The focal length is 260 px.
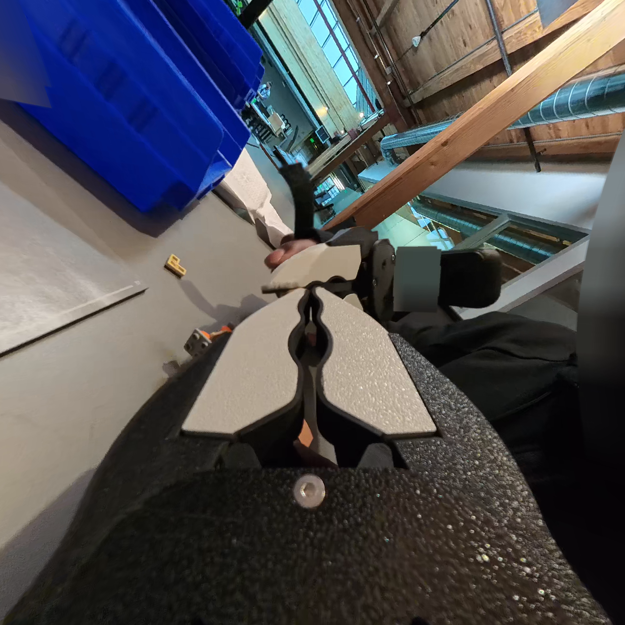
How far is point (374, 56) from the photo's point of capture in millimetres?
4737

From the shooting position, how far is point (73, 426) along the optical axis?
11.0 cm

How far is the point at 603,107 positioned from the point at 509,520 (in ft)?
9.10

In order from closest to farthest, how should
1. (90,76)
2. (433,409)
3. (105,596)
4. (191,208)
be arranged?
(105,596) < (433,409) < (90,76) < (191,208)

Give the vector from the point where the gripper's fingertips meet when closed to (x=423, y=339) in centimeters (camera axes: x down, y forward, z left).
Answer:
(5.3, 26.5, -17.4)

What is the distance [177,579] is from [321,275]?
0.15 m

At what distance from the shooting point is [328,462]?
14.2 cm

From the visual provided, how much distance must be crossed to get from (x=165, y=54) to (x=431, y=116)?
228.82 inches

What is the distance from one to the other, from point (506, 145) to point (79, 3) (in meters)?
4.78

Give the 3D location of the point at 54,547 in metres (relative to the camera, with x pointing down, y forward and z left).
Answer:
(0.079, 0.088, 0.086)

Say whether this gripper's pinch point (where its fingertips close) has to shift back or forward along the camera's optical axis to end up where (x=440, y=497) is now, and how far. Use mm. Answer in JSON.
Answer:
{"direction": "back", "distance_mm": 95}

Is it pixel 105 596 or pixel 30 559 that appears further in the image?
pixel 30 559

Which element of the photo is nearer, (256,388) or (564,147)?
(256,388)

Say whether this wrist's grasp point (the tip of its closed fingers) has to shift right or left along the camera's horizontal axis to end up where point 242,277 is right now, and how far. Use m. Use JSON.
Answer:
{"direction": "left", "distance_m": 0.086}

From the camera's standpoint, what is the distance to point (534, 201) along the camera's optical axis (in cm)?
272.2

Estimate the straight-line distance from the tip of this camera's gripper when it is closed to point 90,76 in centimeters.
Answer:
21.0

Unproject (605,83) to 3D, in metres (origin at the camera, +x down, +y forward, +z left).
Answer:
(-1.403, 1.606, -1.794)

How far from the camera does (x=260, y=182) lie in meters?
0.48

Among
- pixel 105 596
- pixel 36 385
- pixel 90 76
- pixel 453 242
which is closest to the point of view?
pixel 105 596

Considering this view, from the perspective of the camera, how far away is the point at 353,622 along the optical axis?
0.118 feet

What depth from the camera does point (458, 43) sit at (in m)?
3.39

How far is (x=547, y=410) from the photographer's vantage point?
26.1 centimetres

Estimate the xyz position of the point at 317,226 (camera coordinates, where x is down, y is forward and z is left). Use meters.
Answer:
(-1.312, 3.997, -0.072)

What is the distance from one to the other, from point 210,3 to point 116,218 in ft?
1.51

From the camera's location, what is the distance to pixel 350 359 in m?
0.08

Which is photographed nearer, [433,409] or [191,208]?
[433,409]

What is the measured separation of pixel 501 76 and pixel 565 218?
6.601 feet
